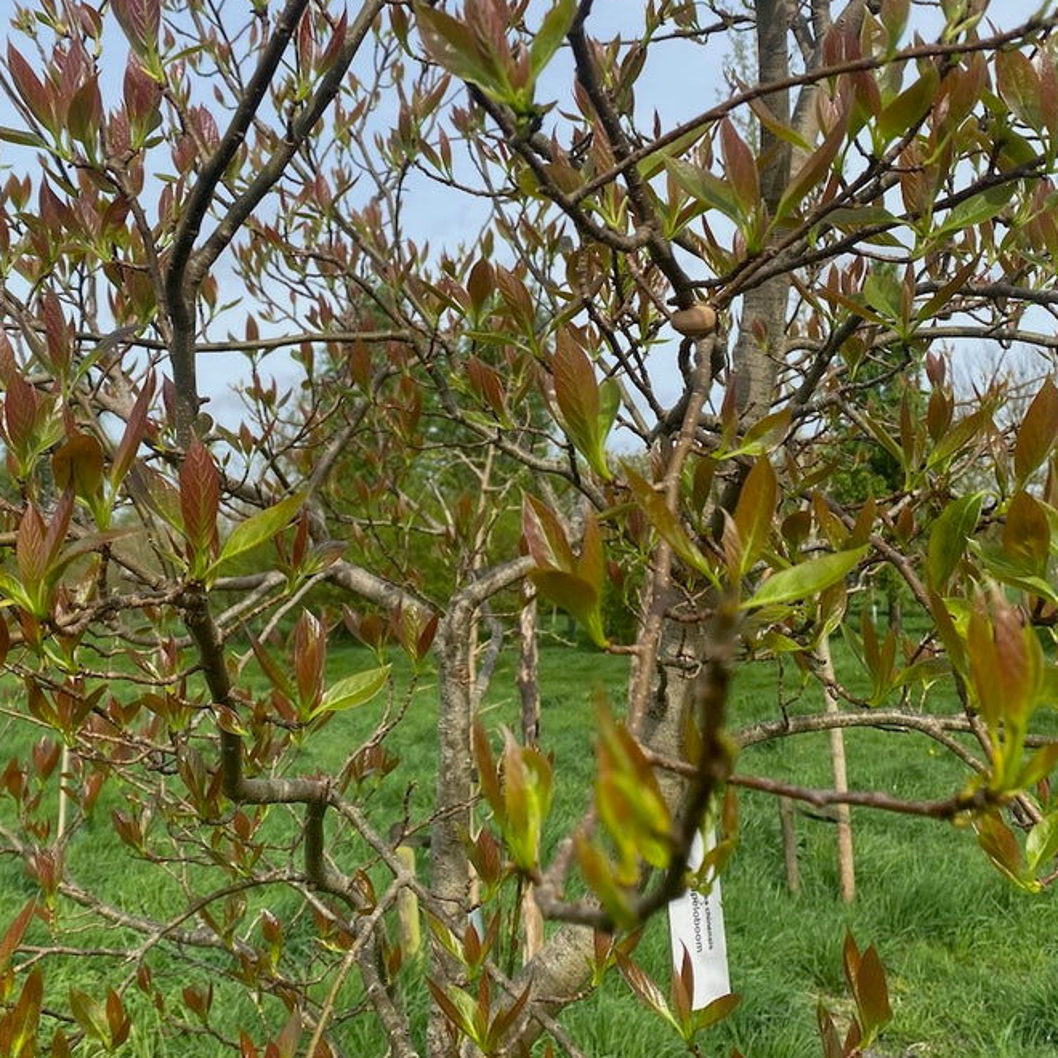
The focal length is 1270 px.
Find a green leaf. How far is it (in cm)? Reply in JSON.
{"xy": [803, 579], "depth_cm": 52.5}
